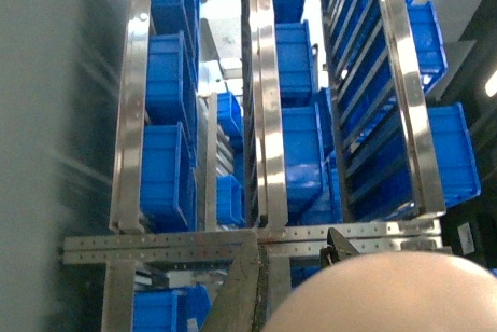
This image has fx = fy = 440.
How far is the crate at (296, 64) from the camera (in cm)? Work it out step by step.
True size ≈ 14.3 cm
Edges: (279, 66), (313, 63)
Size in pixels = √((313 - 279)² + (66 - 63)²) = 34 px
Distance = focal length · true size / size in pixels = 440 · 14.3 / 34 = 185.1 cm
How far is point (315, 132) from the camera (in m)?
1.68
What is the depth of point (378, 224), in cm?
160.4
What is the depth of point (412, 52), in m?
1.68
